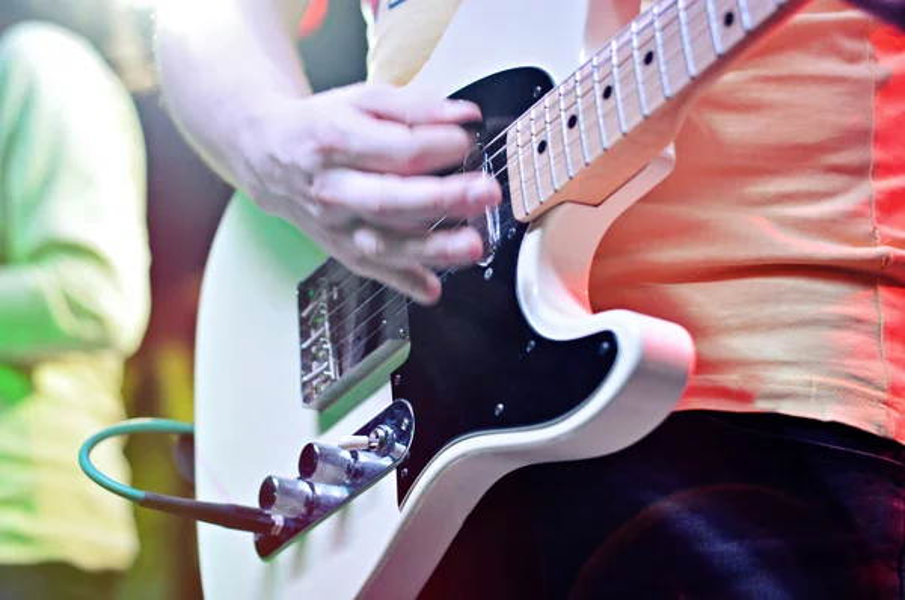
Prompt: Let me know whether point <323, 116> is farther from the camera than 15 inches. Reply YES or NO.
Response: YES.

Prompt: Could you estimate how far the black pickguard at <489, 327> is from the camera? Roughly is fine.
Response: Close to 31 inches.

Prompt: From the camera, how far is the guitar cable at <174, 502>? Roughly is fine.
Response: Approximately 37 inches.

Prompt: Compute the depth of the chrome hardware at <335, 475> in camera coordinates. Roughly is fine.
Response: Maybe 34 inches.

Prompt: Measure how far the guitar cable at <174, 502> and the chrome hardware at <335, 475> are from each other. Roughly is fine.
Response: Around 6 inches, point to point.

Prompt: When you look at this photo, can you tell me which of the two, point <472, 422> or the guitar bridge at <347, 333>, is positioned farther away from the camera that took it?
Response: The guitar bridge at <347, 333>.

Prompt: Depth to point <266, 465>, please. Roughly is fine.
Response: About 38 inches.

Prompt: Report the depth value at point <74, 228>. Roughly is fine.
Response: 46 inches from the camera.

